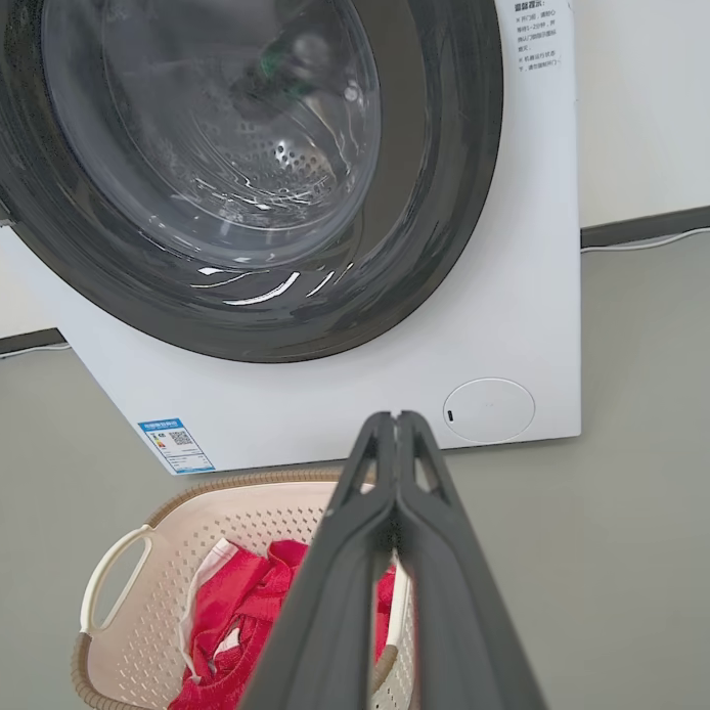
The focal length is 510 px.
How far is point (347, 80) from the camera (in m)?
0.435
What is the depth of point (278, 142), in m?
0.493
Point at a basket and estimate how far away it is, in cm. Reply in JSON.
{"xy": [253, 508], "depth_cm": 59.2}
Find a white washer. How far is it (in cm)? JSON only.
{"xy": [267, 145], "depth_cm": 49.8}
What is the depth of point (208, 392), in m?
0.672
